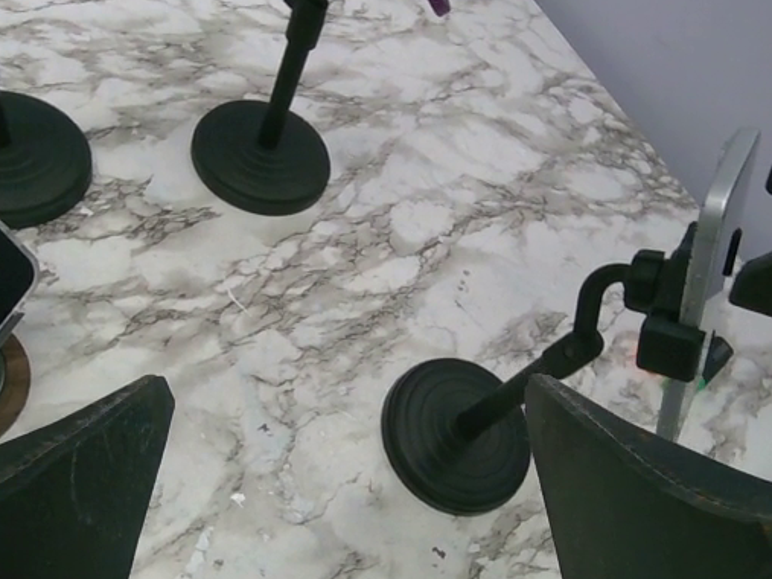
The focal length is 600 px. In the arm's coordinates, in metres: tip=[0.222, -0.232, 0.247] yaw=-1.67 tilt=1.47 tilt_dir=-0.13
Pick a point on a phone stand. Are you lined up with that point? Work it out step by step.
Phone stand: at (20, 153)
Going straight down, the gripper lands at: (215, 566)
Offset right in the picture ~ -0.167 m
Offset up in the picture ~ 0.239 m
Picture right, in the arm's axes = (cos(yaw), sin(yaw)) = (cos(-1.67), sin(-1.67)) = (-0.099, -0.995)
Picture up, in the arm's axes = (-sin(yaw), cos(yaw)) = (0.995, -0.099)
Move = offset right * picture right + offset up * picture up = -0.167 * (-0.099, -0.995) + 0.239 * (0.995, -0.099) = (0.254, 0.143) m
New position = tip + move = (0.222, -0.232) + (0.254, 0.143) = (0.476, -0.089) m
Distance to move = sqrt(0.254**2 + 0.143**2) = 0.291 m
Lined up (within 0.02 m)? 0.291 >= 0.02, so no
